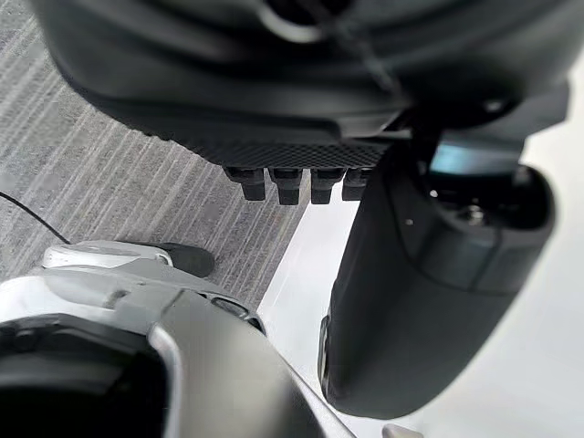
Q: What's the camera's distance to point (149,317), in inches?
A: 2.5
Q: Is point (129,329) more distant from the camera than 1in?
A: Yes.
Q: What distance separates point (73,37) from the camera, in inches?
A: 1.6
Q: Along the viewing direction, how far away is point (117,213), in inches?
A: 21.7
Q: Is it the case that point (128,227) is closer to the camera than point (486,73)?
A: No.
